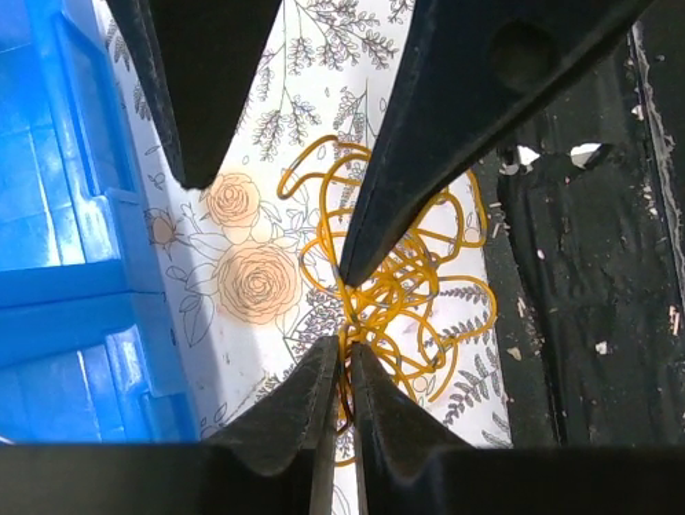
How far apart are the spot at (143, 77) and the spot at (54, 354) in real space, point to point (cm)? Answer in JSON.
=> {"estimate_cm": 19.8}
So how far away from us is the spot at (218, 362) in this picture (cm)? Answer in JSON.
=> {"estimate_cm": 25.6}
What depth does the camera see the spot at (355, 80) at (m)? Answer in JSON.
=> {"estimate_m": 0.263}
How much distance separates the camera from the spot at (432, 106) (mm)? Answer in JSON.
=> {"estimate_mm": 75}
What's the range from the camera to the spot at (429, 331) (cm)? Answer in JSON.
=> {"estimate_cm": 25.0}
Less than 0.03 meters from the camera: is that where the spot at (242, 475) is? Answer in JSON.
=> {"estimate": false}
